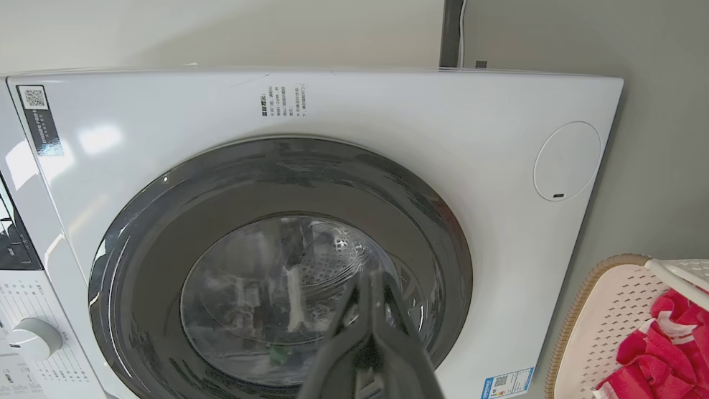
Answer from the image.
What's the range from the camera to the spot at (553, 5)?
59.3 centimeters.
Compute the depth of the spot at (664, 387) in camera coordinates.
About 36.0 centimeters.
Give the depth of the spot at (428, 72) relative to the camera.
I'd say 40.6 centimeters.
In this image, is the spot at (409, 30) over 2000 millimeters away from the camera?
no
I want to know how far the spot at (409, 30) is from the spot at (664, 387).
That's roughly 78.0 centimeters.
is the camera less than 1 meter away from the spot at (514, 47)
yes
